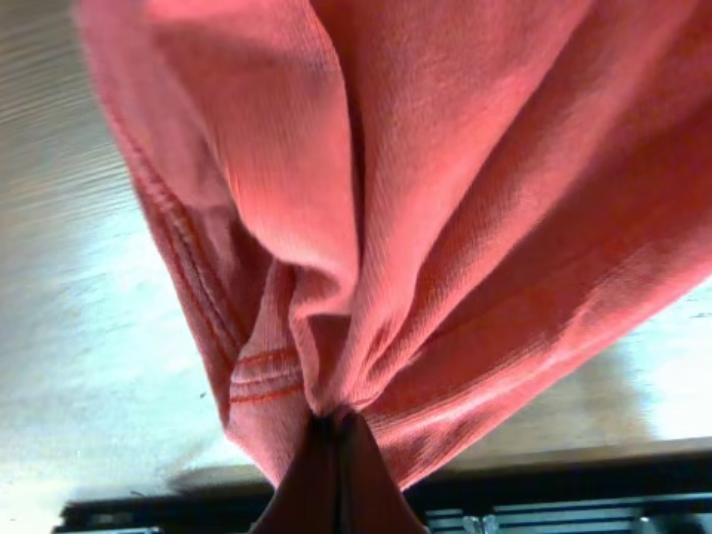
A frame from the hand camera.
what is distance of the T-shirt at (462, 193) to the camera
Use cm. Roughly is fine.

Its depth is about 15 centimetres.

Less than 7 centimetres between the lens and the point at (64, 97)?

No.

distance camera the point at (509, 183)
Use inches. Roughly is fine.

It's roughly 6 inches from the lens.

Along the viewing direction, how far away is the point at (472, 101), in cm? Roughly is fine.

That's 13 centimetres.

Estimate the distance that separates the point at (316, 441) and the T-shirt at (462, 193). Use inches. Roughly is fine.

roughly 4 inches

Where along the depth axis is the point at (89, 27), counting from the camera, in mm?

The camera is 140 millimetres from the point at (89, 27).

